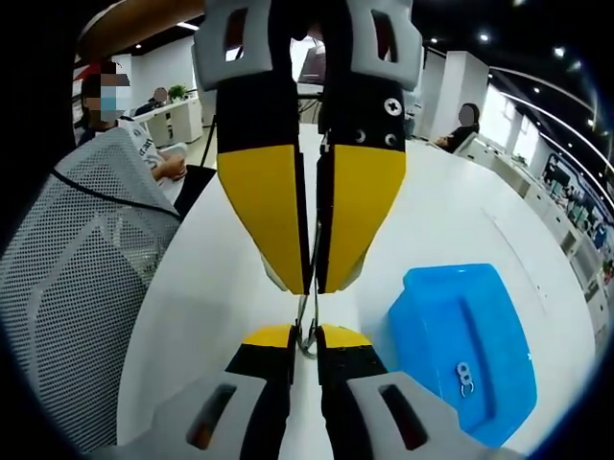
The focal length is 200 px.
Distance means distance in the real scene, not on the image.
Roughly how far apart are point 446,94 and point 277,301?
4.890 meters

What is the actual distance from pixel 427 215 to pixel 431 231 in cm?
4.3

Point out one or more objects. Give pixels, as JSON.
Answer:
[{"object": "slim silver metal tweezers", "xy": [307, 310]}]

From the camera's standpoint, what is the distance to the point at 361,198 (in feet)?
0.168

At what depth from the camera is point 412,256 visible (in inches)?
8.58

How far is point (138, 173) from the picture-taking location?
169mm

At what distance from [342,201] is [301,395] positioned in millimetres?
134

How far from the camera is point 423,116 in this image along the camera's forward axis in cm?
343.3

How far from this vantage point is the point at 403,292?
0.440ft

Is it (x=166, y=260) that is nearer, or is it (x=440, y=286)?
(x=440, y=286)

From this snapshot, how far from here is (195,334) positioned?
0.429 feet

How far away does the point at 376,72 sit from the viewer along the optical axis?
4.1cm

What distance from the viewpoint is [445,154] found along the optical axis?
2.143 feet

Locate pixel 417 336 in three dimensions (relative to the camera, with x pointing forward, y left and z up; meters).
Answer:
(0.108, -0.072, -0.068)

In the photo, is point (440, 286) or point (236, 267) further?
point (236, 267)

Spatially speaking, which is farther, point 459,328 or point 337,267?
point 459,328

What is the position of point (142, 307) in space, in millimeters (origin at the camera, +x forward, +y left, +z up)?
(135, 159, -70)

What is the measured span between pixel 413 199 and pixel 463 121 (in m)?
1.962
